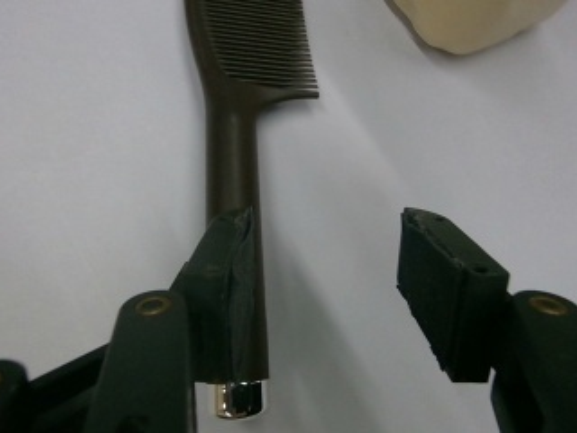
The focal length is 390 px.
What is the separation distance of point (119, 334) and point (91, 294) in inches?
3.14

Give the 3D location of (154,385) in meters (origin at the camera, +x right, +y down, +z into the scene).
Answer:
(-0.018, 0.023, 0.053)

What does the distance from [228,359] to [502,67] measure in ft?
0.61

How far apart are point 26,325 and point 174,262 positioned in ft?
0.16

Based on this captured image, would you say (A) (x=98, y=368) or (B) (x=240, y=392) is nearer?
(A) (x=98, y=368)

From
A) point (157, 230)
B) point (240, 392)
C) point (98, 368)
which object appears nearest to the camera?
point (98, 368)

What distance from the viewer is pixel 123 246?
0.14 m

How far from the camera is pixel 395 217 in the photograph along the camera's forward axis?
0.15 metres

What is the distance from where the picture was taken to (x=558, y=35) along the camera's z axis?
0.20 meters

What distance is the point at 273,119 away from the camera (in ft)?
0.52

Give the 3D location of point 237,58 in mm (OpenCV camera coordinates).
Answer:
(-20, -62, 153)

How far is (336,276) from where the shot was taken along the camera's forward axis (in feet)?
0.47

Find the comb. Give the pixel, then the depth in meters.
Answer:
[235,136], 0.140 meters

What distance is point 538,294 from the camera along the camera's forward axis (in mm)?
70

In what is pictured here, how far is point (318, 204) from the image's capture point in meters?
0.15

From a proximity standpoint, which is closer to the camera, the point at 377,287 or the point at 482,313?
the point at 482,313

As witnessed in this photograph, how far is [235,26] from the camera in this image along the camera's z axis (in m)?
0.16
